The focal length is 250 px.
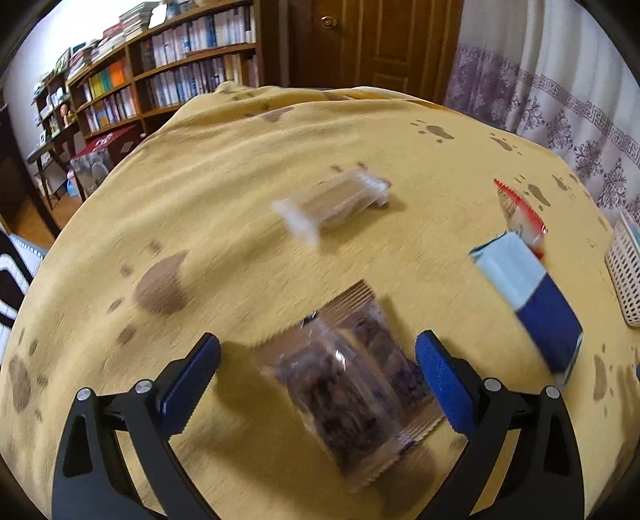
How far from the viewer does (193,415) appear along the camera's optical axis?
89mm

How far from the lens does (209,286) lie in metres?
0.127

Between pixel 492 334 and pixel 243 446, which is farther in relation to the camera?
pixel 492 334

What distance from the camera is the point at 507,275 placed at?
0.126 m

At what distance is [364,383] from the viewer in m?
0.105

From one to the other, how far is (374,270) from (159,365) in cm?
13.1

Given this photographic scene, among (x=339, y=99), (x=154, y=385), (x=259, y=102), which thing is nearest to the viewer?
(x=154, y=385)

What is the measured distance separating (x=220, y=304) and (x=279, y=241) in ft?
0.174

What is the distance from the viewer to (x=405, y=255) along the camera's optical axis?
5.92 inches

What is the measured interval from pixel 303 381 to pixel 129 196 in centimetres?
20.3

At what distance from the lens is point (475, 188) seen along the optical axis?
0.662 feet

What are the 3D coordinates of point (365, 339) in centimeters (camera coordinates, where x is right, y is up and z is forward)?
(2.4, -3.8, 11.8)

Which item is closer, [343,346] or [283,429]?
[283,429]

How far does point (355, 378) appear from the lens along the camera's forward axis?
0.350 ft

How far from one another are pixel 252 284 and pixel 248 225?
4.3 cm

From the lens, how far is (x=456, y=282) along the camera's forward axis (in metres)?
0.139

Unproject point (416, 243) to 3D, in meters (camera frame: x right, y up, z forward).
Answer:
(0.067, 0.014, 0.157)
